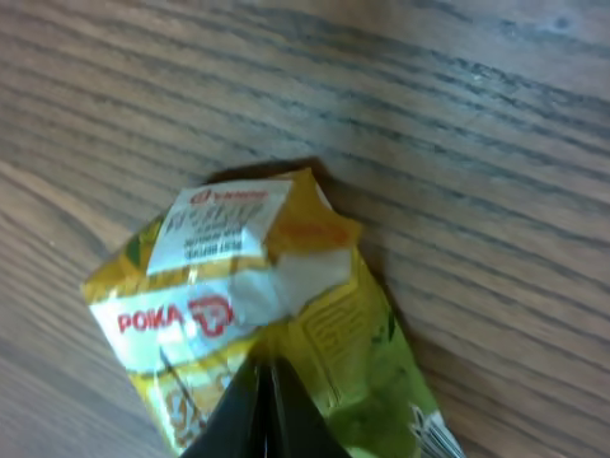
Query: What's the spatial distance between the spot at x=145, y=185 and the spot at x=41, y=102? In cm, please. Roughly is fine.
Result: 4 cm
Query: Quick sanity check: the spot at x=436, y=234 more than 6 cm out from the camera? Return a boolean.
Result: true
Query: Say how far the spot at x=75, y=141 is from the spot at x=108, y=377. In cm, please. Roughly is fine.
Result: 9 cm
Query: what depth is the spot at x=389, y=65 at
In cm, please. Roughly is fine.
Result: 11 cm
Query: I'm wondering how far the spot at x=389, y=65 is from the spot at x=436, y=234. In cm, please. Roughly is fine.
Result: 5 cm
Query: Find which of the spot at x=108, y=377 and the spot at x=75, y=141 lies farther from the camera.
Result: the spot at x=108, y=377
